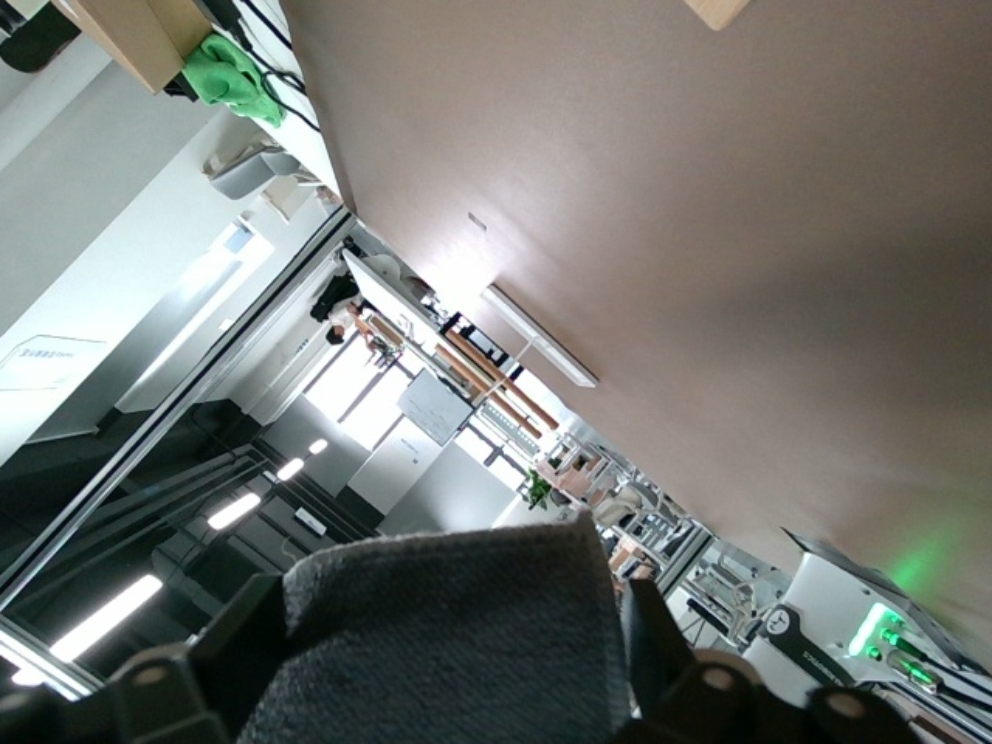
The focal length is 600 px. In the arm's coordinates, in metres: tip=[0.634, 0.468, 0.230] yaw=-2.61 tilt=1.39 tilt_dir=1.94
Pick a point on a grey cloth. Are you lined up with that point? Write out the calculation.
Grey cloth: pixel (476, 636)
Where the gripper would land if lowered vertically: (936, 15)
Offset right in the image ≈ 0.006 m (as if seen from straight overhead; perspective puts the point's pixel left of the landing spot)
Offset up in the image ≈ 0.023 m (as if seen from straight overhead; perspective puts the point's pixel below the landing spot)
Image right, in the arm's axes = (cos(yaw), sin(yaw)) = (cos(-2.61), sin(-2.61)) = (-0.862, -0.507)
Image up, in the arm's axes = (-sin(yaw), cos(yaw)) = (0.507, -0.862)
Move = offset right × image right + offset up × image up = 0.006 × (-0.862, -0.507) + 0.023 × (0.507, -0.862) = (0.006, -0.023) m
New position = tip + move = (0.634, 0.468) + (0.006, -0.023) = (0.640, 0.445) m
Distance to move = √(0.006² + (-0.023)²) = 0.024 m
Lined up (within 0.02 m)? 0.024 ≥ 0.02, so no
